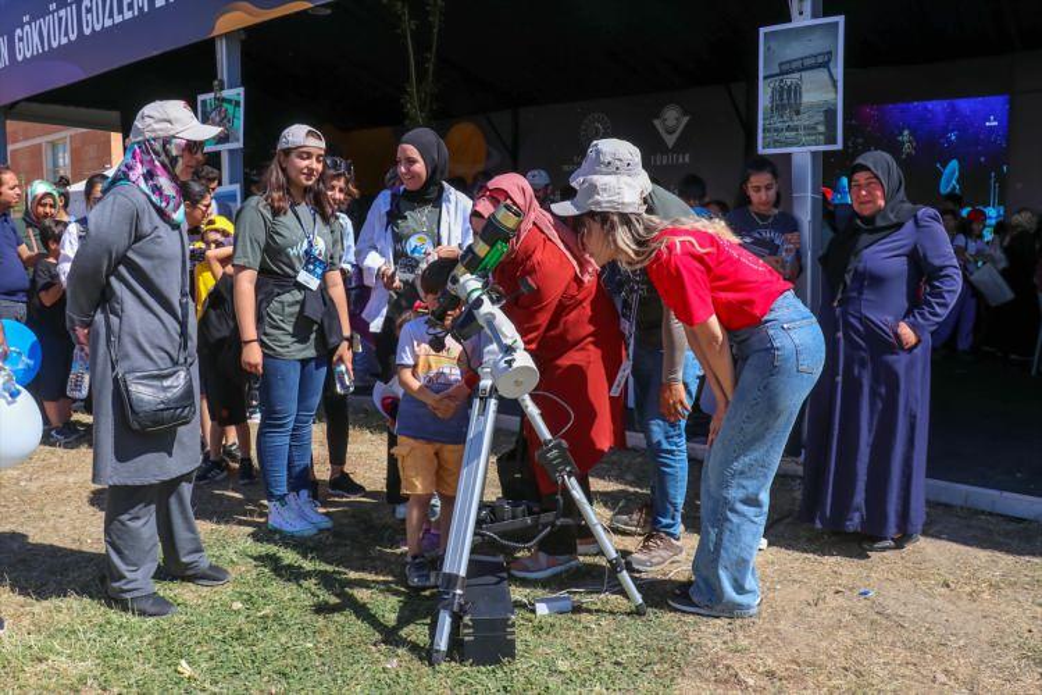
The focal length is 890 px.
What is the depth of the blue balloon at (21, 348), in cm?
355.3
